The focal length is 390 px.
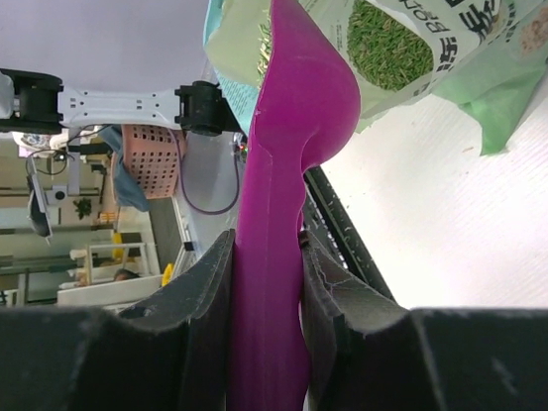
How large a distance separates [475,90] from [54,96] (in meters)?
0.597

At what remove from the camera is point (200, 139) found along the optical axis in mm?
1010

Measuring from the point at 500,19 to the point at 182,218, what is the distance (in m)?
1.018

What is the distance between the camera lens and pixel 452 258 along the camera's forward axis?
1.255 ft

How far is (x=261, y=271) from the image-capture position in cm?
11.6

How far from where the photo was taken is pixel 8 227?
5.158 m

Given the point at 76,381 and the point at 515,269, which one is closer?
the point at 76,381

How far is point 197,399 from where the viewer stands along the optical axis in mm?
68

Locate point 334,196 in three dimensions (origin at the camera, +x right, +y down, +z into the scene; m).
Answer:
(0.085, -0.013, 0.543)

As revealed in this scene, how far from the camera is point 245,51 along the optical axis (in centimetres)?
23.6

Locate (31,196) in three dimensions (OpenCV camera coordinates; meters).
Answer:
(-0.513, -0.019, 0.810)

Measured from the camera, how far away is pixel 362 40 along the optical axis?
0.324m

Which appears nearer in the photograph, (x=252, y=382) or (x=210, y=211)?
(x=252, y=382)

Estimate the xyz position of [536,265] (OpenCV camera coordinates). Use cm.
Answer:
(21.5, 4.9, 31.5)

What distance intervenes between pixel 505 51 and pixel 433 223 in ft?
0.598

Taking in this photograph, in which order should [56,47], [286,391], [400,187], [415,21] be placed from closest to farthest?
1. [286,391]
2. [415,21]
3. [400,187]
4. [56,47]

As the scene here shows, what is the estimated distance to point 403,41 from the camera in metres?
0.299

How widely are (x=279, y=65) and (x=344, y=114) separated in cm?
3.3

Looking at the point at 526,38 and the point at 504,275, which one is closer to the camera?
the point at 526,38

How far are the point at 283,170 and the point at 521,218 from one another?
0.277 metres

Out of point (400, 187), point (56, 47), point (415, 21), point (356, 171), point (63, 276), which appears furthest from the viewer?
point (63, 276)

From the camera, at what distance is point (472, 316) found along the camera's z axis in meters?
0.034

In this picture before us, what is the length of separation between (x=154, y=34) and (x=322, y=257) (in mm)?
903
